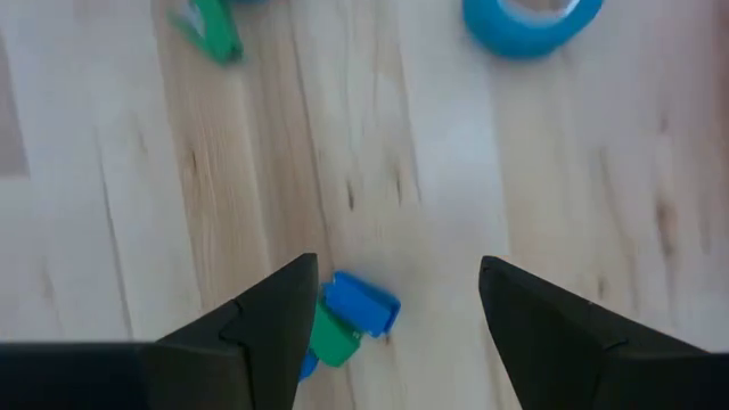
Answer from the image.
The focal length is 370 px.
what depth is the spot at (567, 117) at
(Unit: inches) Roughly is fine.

8

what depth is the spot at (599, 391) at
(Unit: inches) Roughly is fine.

2

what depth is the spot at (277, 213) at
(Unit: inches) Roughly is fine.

8

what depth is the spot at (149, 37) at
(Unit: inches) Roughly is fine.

8

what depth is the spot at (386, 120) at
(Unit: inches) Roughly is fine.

8

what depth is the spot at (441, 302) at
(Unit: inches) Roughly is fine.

8

